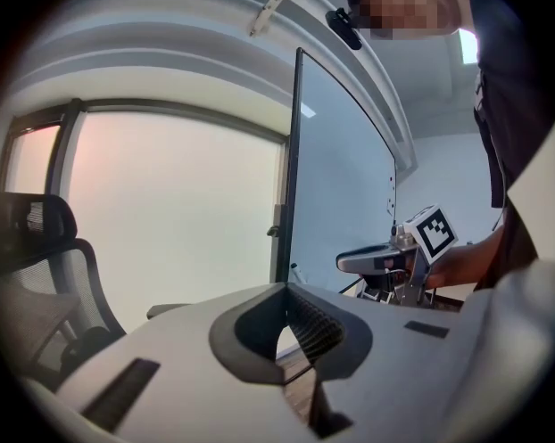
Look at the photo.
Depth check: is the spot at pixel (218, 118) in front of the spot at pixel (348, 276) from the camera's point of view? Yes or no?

no

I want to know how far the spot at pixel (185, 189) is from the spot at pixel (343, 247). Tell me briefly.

901 millimetres or so.

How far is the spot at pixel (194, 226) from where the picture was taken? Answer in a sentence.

That's 781 millimetres.

